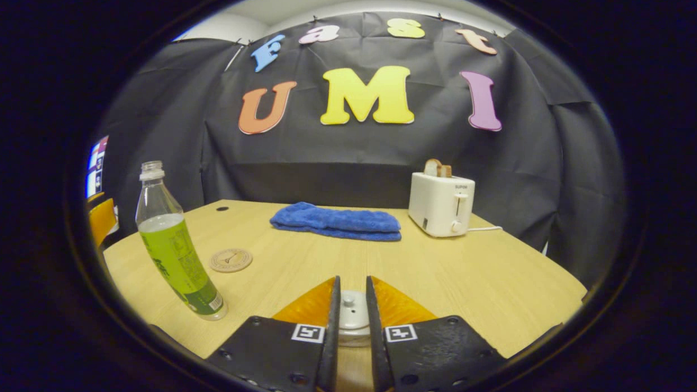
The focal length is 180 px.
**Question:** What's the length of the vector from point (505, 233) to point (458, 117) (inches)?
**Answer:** 18.8

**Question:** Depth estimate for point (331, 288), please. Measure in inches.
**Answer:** 4.7

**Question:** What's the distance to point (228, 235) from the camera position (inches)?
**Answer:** 14.5

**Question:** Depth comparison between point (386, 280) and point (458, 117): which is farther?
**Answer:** point (458, 117)

